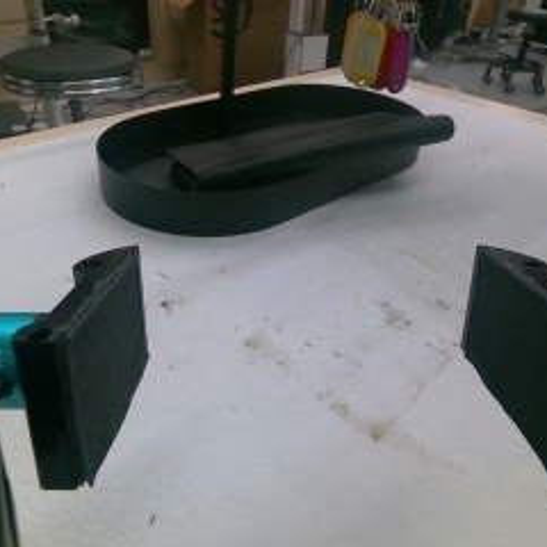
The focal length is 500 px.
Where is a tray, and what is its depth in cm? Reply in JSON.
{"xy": [156, 199], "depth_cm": 29.4}
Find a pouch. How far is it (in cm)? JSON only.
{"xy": [292, 147], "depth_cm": 31.7}
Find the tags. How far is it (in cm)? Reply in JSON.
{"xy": [377, 53], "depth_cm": 37.5}
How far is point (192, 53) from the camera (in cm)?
259.6
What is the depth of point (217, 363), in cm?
22.1
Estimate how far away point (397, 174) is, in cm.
40.2
